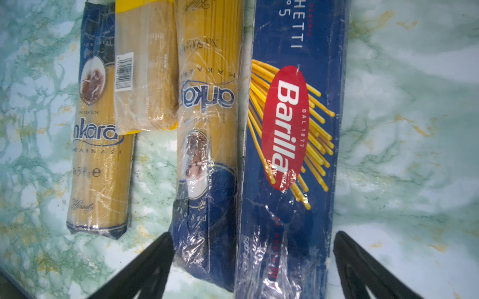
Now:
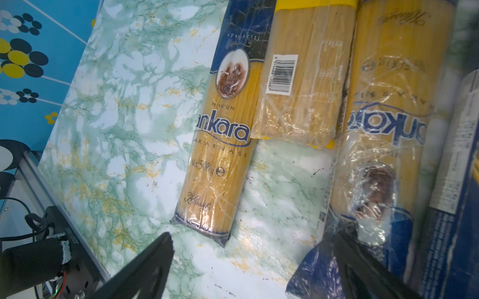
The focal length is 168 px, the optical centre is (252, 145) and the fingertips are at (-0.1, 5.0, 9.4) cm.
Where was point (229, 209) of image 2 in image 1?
[114, 204]
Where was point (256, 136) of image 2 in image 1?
[121, 132]
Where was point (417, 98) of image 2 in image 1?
[213, 70]
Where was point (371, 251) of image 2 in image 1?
[196, 202]
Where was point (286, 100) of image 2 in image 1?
[130, 94]
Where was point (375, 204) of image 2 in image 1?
[195, 164]
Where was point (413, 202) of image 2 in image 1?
[227, 155]
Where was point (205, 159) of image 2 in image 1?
[82, 165]
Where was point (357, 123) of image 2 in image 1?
[181, 101]
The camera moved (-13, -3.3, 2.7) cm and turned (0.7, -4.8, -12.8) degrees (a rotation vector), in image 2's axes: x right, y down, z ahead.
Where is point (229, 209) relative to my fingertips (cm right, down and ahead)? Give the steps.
Match in image 1: (114, 204)
Lens distortion: small
With the camera's turn undone = (114, 204) rotated by (-0.7, 4.8, 12.8) degrees = (127, 174)
Parallax in x = 127 - 229 = -102 px
Pixels from centre = 127 - 252 = -125 px
Depth = (focal length · move right - pixels from centre · move ahead) / parallax = (168 · (-13) - (-125) · 2.7) / (-102) = (-2184 - (-337.5)) / (-102) = -1846.5 / (-102) = 18.1 cm
Right of the camera ≈ -2.5 cm
Down from the camera ≈ 6.6 cm
From the fingertips = (right, down, depth) - fingertips = (-2.5, 6.6, 18.1) - (-0.1, 5.0, 9.4) = (-2.4, 1.6, 8.7) cm
Between the fingers? no
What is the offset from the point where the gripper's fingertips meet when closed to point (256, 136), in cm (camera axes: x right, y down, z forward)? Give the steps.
Match in image 1: (121, 132)
Lens distortion: small
With the camera's turn undone = (121, 132) rotated by (-0.7, 4.8, 12.8) degrees = (148, 109)
Parallax in x = 148 - 256 = -108 px
Pixels from centre = 148 - 252 = -104 px
Depth = (focal length · move right - pixels from centre · move ahead) / parallax = (168 · (-13) - (-104) · 2.7) / (-108) = (-2184 - (-280.8)) / (-108) = -1903.2 / (-108) = 17.6 cm
Right of the camera = (x - centre x) · depth / focal length = (256 - 252) · 17.6 / 168 = 0.4 cm
Down from the camera = (y - centre y) · depth / focal length = (136 - 145) · 17.6 / 168 = -0.9 cm
From the fingertips = (right, down, depth) - fingertips = (0.4, -0.9, 17.6) - (-0.1, 5.0, 9.4) = (0.5, -5.9, 8.2) cm
Between the fingers? no
